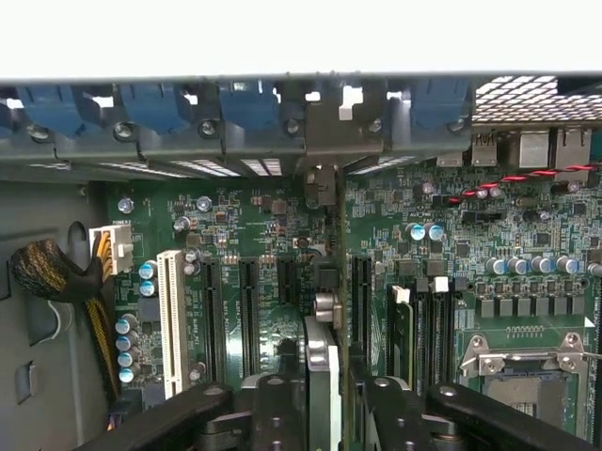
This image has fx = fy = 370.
Prompt: The spot at (x=179, y=336) vs the spot at (x=196, y=151), which is nearer the lens?
Response: Closer: the spot at (x=196, y=151)

Prompt: How much distance separates the camera from the spot at (x=224, y=314) (metres)?
Response: Looks like 0.204 meters.

Prompt: depth of the spot at (x=499, y=93)
(in metres)
Response: Depth: 0.116 meters.

Prompt: please estimate depth for the spot at (x=530, y=319)
(in metres)
Response: Close to 0.210 meters.

Prompt: How far into the scene is the spot at (x=456, y=121), counting from the camera (metres)?
Response: That's 0.089 meters.

Prompt: distance from camera to the spot at (x=146, y=241) (metres)?
Response: Its depth is about 0.199 meters.

Prompt: How much distance lies between the spot at (x=499, y=93) and the spot at (x=196, y=151), point to point (metres)?
Response: That's roughly 0.095 meters.

